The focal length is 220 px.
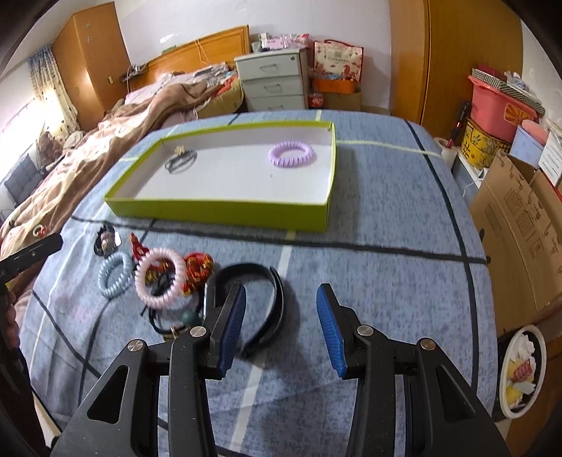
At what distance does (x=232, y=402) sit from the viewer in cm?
10.2

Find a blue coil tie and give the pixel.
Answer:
(114,271)

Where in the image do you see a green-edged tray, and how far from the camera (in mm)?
[217, 210], 175 mm

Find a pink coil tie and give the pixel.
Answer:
(160, 278)

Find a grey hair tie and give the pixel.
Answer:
[181, 162]

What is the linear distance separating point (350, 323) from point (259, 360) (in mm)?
70

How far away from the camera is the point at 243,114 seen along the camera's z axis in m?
0.367

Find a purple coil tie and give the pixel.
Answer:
(290, 154)

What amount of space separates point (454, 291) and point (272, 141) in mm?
266

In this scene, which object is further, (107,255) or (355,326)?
(107,255)

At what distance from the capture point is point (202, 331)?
0.075 metres

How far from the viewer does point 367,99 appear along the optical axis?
53.84 inches

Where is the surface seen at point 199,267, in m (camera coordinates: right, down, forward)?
(-0.060, 0.023, 0.153)

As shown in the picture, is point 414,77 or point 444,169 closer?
point 444,169

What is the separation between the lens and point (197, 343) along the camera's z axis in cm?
6.9

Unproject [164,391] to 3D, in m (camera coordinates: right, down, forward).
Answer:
(-0.081, 0.108, 0.106)

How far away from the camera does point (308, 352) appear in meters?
0.119

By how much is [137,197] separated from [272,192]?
0.193m

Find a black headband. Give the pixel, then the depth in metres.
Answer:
(260,302), 0.145 metres

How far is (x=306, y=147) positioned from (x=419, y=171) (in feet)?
0.460

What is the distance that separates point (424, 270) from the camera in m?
0.137

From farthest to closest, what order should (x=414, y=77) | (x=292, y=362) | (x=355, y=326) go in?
(x=414, y=77) > (x=292, y=362) > (x=355, y=326)

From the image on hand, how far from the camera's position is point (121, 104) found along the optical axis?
1412 mm
